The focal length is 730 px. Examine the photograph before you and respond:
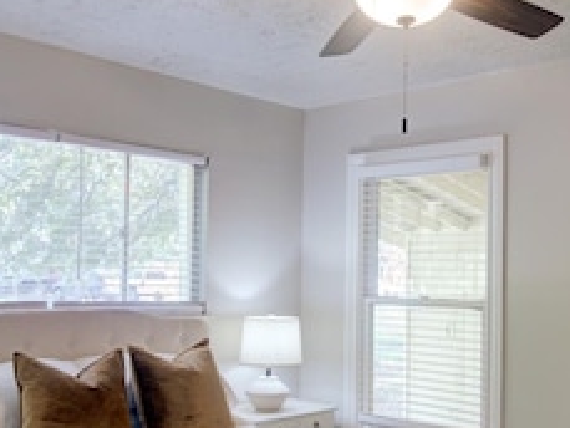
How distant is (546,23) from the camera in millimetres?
2301

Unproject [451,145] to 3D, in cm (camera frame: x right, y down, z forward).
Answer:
(93, -37, 401)

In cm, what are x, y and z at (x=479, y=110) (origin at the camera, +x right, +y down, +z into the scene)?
(106, -55, 392)

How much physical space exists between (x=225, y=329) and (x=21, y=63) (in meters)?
1.83

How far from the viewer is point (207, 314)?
4.31m

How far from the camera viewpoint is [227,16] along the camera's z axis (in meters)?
3.19

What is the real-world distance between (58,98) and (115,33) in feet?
1.58

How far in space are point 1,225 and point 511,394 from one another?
2.64 m

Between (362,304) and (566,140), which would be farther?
(362,304)

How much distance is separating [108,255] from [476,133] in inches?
81.4

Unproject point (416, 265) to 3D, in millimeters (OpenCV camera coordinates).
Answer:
(776, 303, 4196)

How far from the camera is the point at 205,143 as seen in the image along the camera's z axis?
435cm

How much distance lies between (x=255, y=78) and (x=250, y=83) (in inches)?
4.8

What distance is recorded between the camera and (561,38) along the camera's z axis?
10.9 feet

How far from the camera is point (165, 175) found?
13.8ft

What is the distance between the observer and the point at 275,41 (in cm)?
349

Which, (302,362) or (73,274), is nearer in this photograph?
(73,274)

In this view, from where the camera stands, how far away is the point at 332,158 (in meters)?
4.69

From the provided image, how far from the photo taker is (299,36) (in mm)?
3402

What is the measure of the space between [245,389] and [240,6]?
7.07 feet
